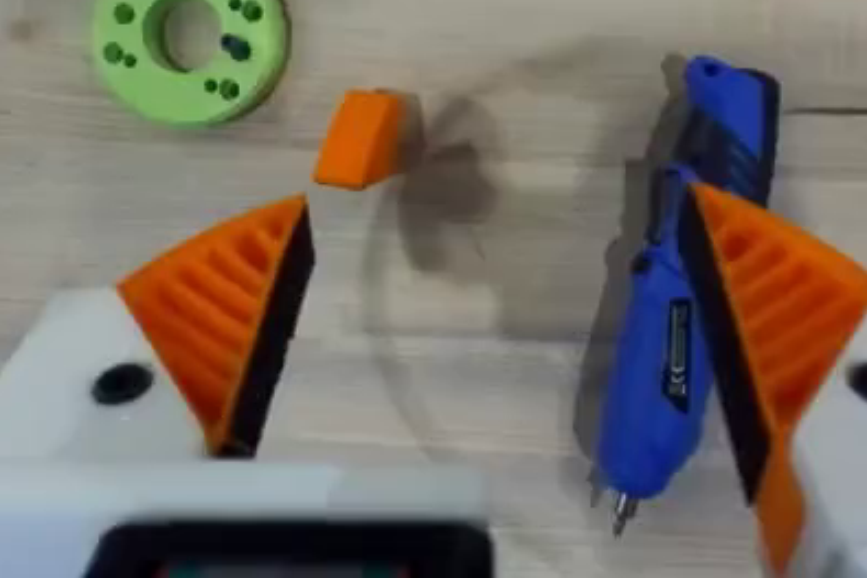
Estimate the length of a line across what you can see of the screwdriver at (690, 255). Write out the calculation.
Actual size ≈ 22.5 cm
Edge pixels: (614, 530), (743, 69)
Size in the image = √((743 - 614)² + (530 - 69)²) = 479 px
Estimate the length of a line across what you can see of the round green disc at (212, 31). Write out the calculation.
Actual size ≈ 9.0 cm
Edge pixels: (93, 31), (286, 31)
Size in the image = 286 - 93 = 193 px
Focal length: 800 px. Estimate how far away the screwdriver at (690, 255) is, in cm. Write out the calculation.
Distance = focal length × actual size / size in the image = 800 × 22.5 / 479 = 37.6 cm
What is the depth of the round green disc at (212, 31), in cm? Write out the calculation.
Distance = focal length × actual size / size in the image = 800 × 9.0 / 193 = 37.3 cm
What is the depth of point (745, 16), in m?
0.390
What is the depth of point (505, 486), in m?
0.406
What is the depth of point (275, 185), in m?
0.400
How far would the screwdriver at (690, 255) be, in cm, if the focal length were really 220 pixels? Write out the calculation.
Distance = focal length × actual size / size in the image = 220 × 22.5 / 479 = 10.3 cm
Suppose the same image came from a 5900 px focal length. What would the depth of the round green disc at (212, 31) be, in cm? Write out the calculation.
Distance = focal length × actual size / size in the image = 5900 × 9.0 / 193 = 275.1 cm
